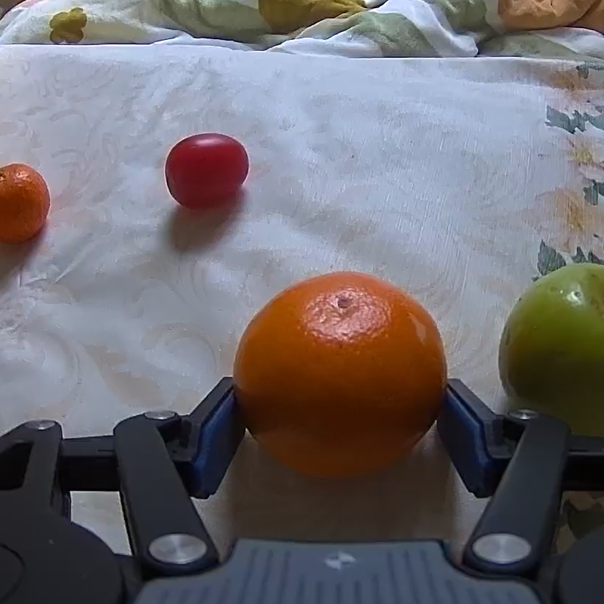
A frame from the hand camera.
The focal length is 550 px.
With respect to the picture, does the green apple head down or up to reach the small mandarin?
up
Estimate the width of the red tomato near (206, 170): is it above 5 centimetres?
No.
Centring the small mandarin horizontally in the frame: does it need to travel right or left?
right
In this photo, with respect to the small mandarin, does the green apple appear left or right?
right
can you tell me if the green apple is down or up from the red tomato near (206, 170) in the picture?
down
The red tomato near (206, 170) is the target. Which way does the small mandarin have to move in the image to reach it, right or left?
right
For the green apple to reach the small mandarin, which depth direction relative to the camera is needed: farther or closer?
farther
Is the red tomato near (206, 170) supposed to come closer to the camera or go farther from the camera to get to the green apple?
closer
